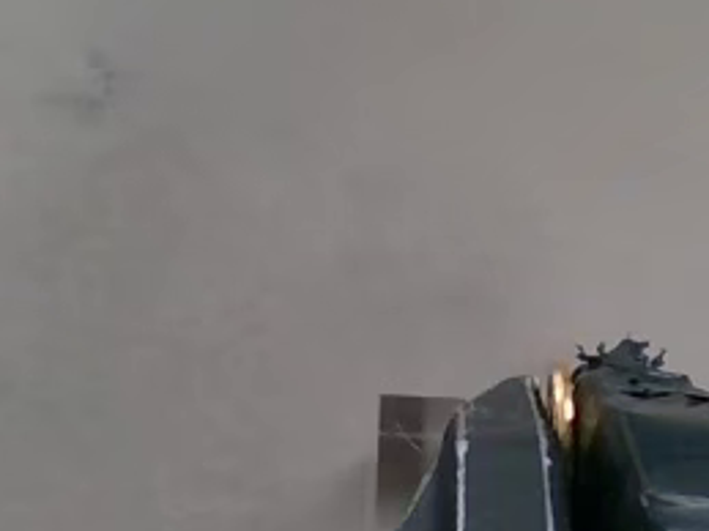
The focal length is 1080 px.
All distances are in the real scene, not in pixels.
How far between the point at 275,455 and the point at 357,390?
1.4 centimetres

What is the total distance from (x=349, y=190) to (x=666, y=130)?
0.05 meters

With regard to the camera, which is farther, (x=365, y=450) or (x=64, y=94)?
(x=64, y=94)

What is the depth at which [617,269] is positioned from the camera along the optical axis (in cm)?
15.2

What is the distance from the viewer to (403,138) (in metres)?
0.16

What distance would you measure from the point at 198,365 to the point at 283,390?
1.1 centimetres

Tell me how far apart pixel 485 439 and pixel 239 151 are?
0.09 meters

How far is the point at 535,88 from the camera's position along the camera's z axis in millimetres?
170

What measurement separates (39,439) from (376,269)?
0.05 m

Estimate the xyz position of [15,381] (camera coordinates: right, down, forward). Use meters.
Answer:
(-0.042, 0.015, 0.138)

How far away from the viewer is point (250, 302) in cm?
14.6

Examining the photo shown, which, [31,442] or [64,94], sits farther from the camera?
[64,94]

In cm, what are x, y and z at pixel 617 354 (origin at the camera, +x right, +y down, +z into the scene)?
(2.6, 0.9, 10.5)

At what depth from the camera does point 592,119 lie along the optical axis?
0.17 m

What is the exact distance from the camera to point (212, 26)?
0.17 m

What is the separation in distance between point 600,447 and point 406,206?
0.08 metres

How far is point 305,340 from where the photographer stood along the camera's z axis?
5.63 inches

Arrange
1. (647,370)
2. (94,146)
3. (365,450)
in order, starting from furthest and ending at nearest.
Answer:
(94,146), (365,450), (647,370)

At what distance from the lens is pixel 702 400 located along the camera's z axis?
0.277ft

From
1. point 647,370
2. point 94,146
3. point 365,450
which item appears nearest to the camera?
point 647,370

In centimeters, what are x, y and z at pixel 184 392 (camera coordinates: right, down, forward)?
(-2.1, 1.6, 13.8)

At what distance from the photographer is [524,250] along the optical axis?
0.15 meters

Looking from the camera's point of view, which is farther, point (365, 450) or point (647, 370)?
point (365, 450)
